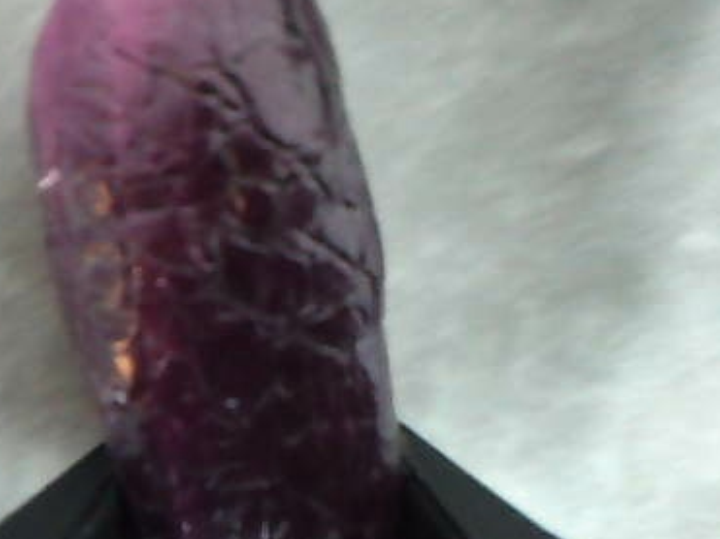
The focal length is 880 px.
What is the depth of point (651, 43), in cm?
15.6
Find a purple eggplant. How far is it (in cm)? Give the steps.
Location: (214, 239)
Opposite edges: (81, 355), (380, 312)
Size in pixels = √((380 - 81)² + (355 - 312)²) = 302 px
Actual size ≈ 3.6 cm
Distance = focal length · actual size / size in pixels = 880 · 3.6 / 302 = 10.5 cm
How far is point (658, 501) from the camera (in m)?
0.17
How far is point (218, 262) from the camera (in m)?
0.10
